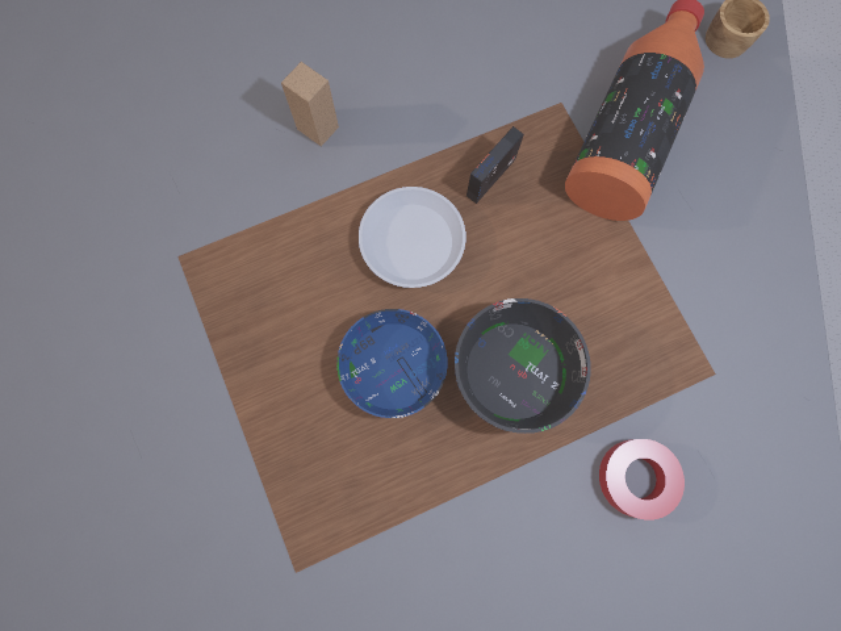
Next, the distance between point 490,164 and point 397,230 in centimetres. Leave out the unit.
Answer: 9.9
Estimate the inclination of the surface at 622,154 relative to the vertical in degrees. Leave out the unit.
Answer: 83
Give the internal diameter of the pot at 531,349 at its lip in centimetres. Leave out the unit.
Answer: 10.0
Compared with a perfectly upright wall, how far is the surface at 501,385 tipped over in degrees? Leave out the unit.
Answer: 90
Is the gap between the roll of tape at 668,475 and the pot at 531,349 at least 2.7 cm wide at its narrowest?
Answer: yep
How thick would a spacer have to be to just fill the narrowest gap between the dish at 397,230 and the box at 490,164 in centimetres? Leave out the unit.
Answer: 2.0
